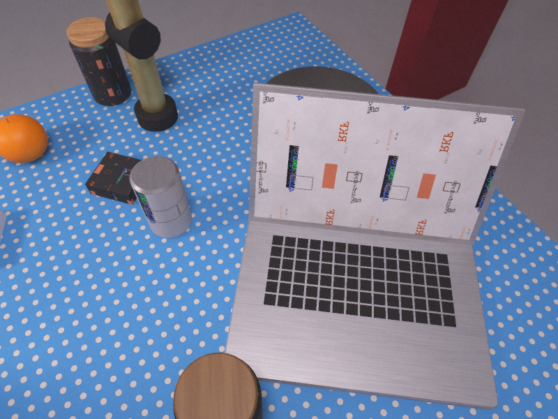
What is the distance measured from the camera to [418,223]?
0.623 meters

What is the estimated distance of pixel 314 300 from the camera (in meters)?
0.579

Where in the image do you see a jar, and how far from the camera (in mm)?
(99, 61), 715 mm

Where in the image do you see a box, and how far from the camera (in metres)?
(113,178), 0.670 metres

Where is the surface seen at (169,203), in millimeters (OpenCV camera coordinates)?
(-151, -8, 571)

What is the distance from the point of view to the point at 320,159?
58.5 centimetres

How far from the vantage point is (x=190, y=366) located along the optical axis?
1.297ft

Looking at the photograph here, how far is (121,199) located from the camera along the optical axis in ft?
2.199

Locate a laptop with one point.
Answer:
(369, 243)

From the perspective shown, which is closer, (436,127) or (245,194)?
(436,127)

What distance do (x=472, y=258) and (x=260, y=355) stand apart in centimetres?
34.4

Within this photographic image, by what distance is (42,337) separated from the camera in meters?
0.555

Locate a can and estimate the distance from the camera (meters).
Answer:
[161, 195], 0.551 meters

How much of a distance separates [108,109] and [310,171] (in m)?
0.443

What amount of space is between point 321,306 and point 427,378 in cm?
15.9

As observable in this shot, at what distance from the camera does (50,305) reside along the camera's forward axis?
580 mm

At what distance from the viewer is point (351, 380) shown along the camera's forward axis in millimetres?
522

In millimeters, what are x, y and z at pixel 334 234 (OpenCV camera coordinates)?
(85, 39, 640)

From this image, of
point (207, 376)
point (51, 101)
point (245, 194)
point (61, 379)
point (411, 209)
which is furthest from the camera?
point (51, 101)

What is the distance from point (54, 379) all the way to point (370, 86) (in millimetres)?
717

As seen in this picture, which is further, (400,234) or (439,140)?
(400,234)
